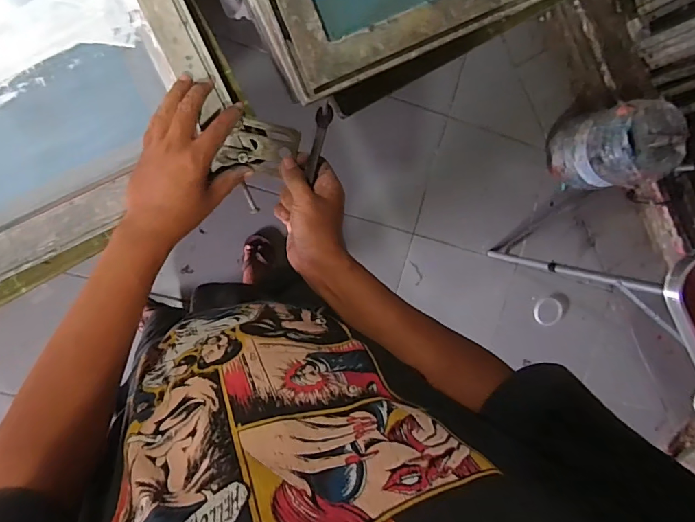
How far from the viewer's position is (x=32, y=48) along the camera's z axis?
40.4 centimetres

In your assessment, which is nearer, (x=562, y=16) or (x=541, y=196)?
(x=562, y=16)

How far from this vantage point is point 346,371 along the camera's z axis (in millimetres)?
362

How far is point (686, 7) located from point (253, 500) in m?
1.72

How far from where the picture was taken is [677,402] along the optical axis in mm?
1805

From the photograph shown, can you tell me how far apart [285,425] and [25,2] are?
457 millimetres

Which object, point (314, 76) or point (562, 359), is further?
point (562, 359)

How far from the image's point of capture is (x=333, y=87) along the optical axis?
41.7 cm

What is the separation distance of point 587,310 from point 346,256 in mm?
1547

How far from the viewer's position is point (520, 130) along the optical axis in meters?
1.55

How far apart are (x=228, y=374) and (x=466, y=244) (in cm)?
140.5

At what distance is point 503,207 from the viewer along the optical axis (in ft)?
5.26

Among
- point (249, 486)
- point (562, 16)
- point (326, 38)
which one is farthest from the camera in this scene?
point (562, 16)

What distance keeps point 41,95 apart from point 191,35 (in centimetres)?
15.9

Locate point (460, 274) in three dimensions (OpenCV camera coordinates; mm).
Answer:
(380, 46, 1554)

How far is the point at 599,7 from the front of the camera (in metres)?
1.41

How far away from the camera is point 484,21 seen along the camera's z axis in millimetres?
441

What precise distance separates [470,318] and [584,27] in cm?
99.5

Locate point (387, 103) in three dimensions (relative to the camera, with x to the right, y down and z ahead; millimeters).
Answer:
(119, -478, 1360)

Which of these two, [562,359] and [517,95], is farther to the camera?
[562,359]

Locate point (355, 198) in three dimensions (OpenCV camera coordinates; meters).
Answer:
(0.021, -0.209, 1.480)

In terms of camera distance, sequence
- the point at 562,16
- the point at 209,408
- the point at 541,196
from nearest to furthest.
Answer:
the point at 209,408
the point at 562,16
the point at 541,196

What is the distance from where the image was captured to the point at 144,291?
37.1 centimetres
